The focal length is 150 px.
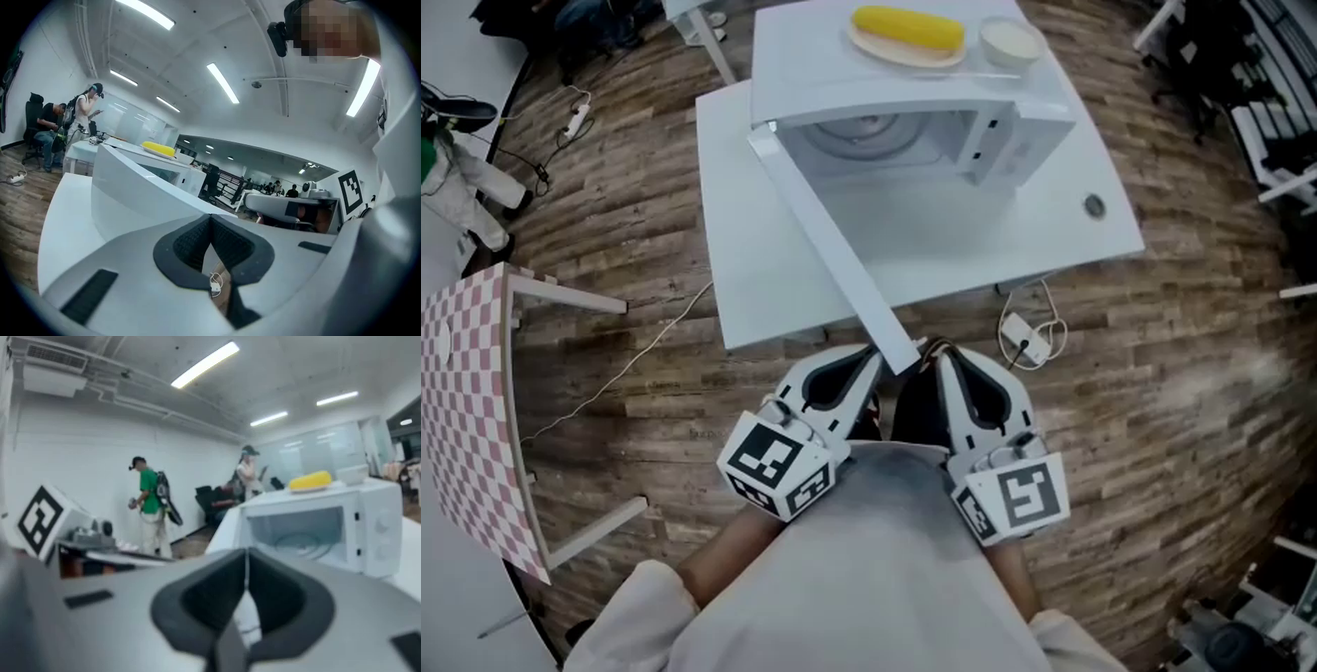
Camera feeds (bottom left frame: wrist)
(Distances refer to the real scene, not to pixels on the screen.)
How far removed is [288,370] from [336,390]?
2.032 m

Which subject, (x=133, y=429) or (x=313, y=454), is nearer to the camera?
(x=133, y=429)

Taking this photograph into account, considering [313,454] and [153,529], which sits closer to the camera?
[153,529]

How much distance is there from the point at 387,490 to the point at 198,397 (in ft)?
11.222

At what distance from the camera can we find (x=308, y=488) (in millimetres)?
388

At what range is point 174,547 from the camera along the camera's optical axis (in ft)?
10.827

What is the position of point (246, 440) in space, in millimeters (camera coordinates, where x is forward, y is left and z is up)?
(5695, -1429, 2589)

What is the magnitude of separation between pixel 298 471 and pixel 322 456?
3.272 feet

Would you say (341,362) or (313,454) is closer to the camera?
(341,362)

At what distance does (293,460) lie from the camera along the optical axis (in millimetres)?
4663

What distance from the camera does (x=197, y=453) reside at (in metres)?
4.177

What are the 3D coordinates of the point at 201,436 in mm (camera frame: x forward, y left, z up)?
(4298, 327, 1997)

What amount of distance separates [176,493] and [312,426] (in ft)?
15.855

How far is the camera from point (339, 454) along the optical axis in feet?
11.719

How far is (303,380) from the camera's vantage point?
2.977 meters

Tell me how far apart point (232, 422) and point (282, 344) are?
3326mm

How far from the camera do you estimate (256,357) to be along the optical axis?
226.7 cm

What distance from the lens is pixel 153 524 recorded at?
7.416 feet

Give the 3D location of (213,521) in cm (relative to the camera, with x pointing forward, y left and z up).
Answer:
(301.8, -5.5, -33.6)

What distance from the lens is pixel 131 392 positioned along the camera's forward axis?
8.333ft

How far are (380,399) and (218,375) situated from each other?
497.9 cm
